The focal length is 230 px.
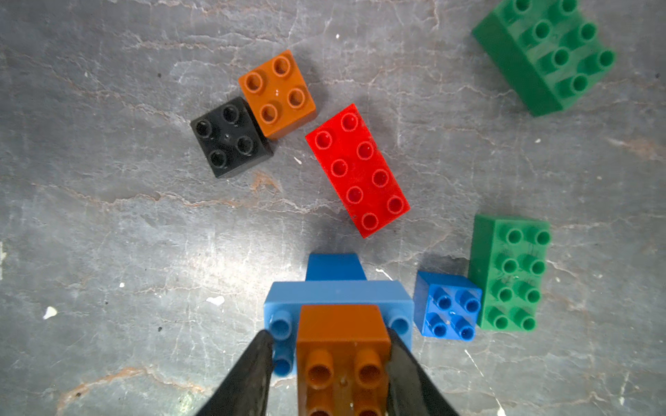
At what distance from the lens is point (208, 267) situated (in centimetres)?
15.7

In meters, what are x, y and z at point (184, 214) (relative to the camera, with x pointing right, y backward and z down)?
(-0.093, -0.152, 0.005)

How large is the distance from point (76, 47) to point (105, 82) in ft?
0.08

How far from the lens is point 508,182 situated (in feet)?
0.49

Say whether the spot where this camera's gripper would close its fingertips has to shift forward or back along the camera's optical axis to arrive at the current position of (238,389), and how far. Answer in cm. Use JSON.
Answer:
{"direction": "back", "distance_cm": 3.1}

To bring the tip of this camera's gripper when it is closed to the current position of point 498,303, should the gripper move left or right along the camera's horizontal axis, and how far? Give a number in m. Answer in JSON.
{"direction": "right", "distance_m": 0.103}

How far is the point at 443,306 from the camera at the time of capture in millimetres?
137

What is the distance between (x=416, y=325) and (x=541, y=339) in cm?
9.5

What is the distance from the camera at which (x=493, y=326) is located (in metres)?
0.14

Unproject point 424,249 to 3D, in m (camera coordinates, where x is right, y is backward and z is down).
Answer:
(0.065, -0.155, 0.026)

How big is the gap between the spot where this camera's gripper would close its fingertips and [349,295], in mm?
18

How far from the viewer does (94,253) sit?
156mm

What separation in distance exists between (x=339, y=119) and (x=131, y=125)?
5.13 inches

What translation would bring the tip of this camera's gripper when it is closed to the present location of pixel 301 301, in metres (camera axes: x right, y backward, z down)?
(-0.011, -0.003, -0.013)

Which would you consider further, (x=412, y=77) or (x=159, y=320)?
(x=159, y=320)

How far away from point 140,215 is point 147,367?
0.338 ft

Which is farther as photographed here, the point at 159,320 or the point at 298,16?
the point at 159,320

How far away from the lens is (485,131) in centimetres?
14.5

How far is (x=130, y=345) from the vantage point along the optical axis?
16.4 cm

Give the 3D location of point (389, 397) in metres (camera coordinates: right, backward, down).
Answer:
(0.022, -0.082, 0.062)

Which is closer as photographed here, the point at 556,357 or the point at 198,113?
the point at 198,113

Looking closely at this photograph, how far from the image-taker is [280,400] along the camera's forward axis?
16.9 cm

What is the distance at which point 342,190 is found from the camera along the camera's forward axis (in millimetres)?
130

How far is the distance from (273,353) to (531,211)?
0.571 ft

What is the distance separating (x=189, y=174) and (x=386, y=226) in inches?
5.15
